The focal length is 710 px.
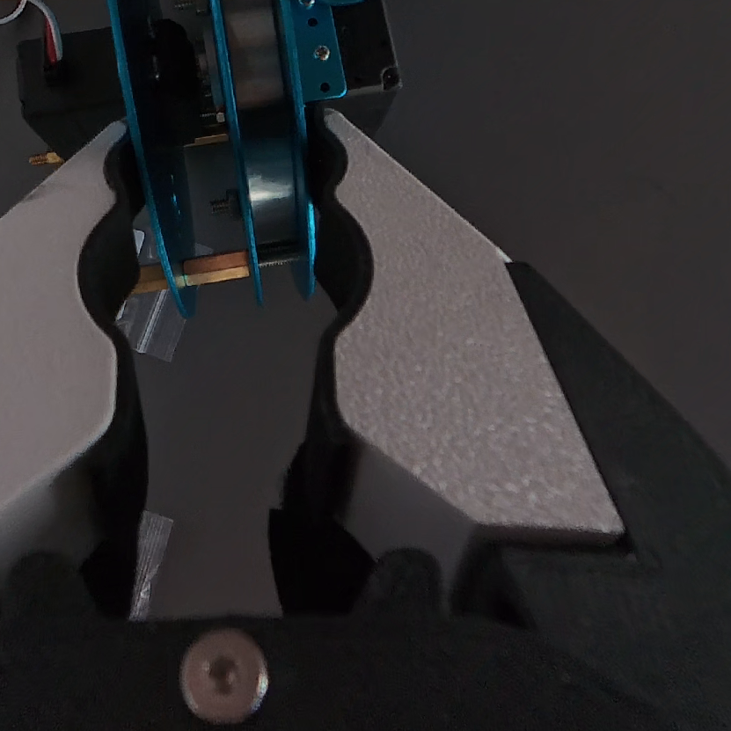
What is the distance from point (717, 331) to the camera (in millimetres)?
259

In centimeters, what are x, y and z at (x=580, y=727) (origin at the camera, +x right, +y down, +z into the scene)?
(1.3, 2.2, 5.9)

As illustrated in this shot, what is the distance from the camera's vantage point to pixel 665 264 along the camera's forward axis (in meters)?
0.252

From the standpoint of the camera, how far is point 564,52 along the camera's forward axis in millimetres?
232

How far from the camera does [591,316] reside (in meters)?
0.252

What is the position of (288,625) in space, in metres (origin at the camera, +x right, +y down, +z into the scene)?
(-0.007, 0.018, 0.060)

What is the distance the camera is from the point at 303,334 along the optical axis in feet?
0.777

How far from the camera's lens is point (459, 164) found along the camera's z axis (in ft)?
0.767

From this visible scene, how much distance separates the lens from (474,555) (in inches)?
2.84

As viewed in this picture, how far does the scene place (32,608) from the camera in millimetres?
60

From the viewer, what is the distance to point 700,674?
67 mm
